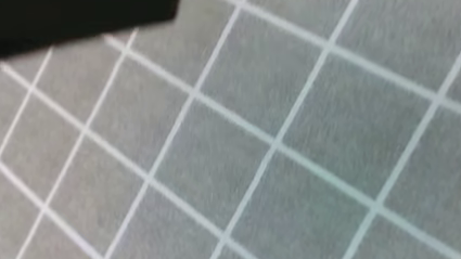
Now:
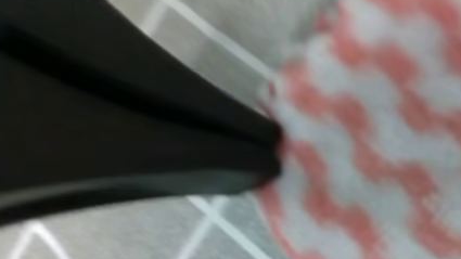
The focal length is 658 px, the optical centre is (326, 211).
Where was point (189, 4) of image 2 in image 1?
[404, 217]
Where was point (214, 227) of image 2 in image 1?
out of view
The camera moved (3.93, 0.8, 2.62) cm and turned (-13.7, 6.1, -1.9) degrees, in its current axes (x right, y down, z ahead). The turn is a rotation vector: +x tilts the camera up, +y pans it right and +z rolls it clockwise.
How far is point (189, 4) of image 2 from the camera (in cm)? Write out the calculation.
Match in image 1: (404, 217)
Lens distortion: small
Without the rotation = (404, 217) rotated by (13.7, -6.1, 1.9) degrees = (337, 59)
Shift in x = 337 - 189 = 148 px
Pixels from centre = 337 - 326 = 11 px
Depth = (focal length * move right - pixels from centre * move ahead) / shift = (658 * 3.93 - 11 * 2.62) / 148 = (2585.94 - 28.82) / 148 = 2557.12 / 148 = 17.3 cm
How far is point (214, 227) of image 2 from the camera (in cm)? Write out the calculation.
Match in image 1: out of view, so can't triangulate
Depth: about 17.2 cm
